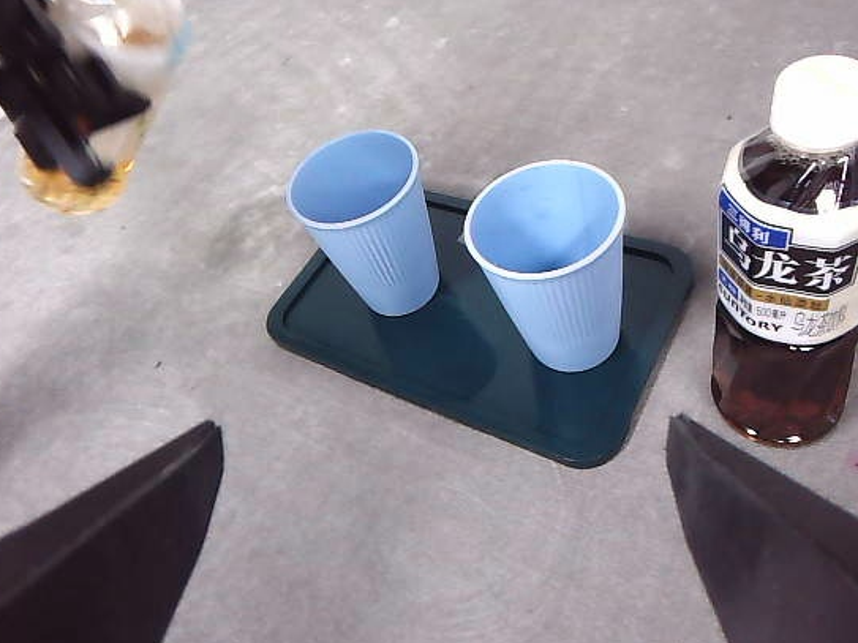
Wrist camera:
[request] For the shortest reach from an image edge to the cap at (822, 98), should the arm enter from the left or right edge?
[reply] Right
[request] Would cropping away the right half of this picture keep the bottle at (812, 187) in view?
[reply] No
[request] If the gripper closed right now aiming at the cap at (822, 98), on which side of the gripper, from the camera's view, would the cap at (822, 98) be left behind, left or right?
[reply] Right
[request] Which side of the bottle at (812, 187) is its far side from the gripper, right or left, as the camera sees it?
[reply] Right
